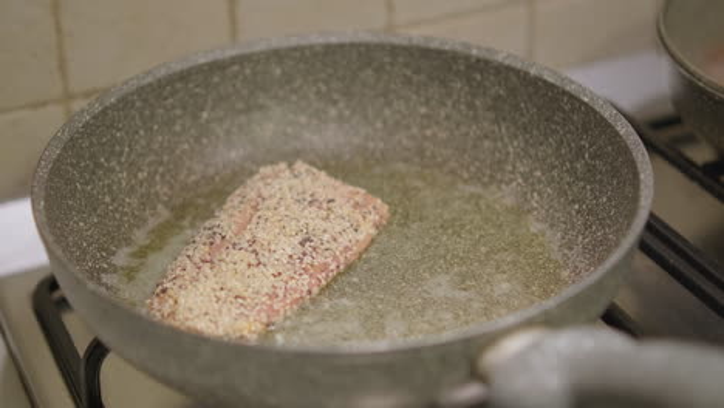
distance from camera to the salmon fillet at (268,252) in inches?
26.3
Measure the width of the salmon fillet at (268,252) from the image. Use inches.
2.3
